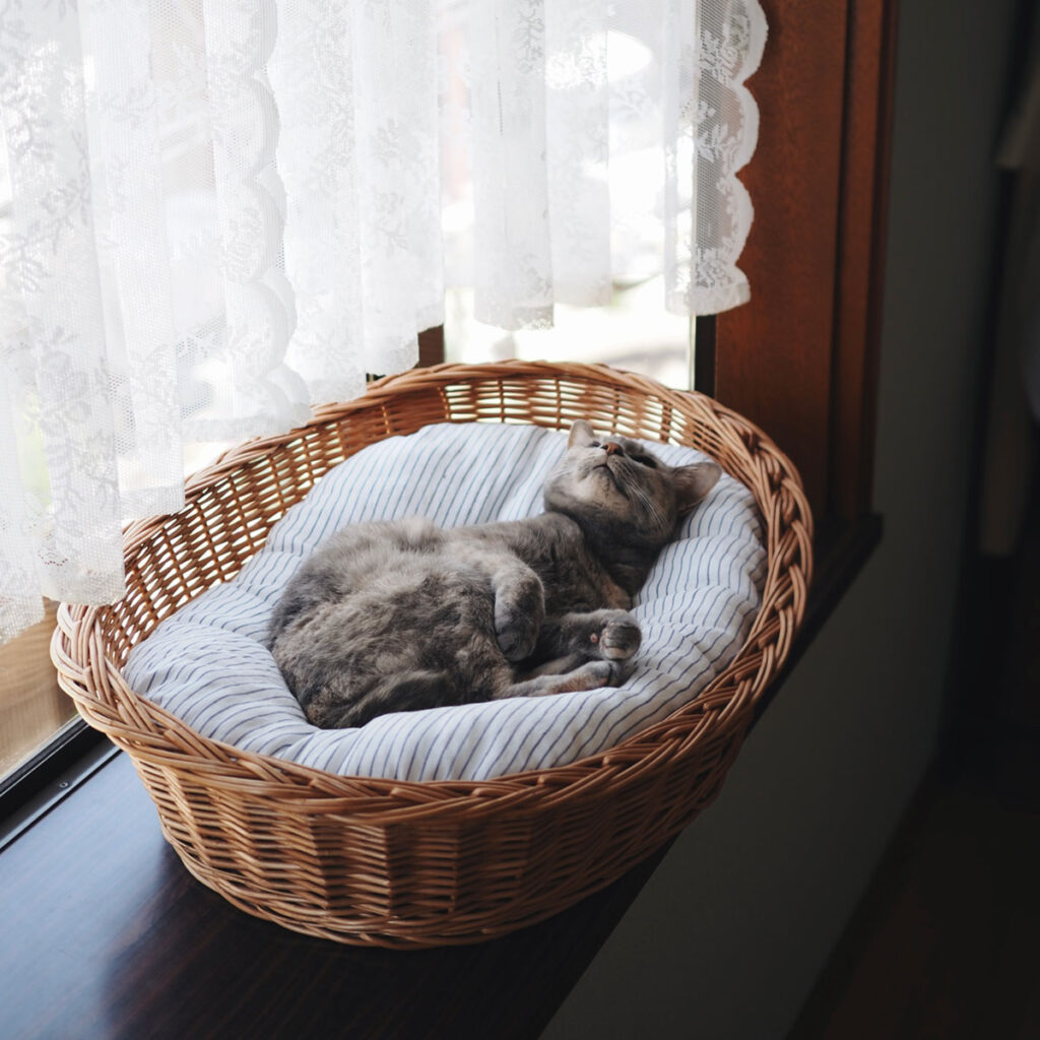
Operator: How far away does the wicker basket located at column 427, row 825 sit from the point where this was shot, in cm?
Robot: roughly 112.4 cm
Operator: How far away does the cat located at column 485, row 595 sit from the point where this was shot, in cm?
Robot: roughly 139.4 cm
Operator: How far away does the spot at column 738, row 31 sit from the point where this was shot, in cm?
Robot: roughly 153.6 cm
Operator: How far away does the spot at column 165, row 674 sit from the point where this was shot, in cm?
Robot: roughly 129.2 cm
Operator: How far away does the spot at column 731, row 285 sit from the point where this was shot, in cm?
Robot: roughly 160.4 cm
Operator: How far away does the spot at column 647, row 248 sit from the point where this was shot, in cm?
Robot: roughly 165.6 cm
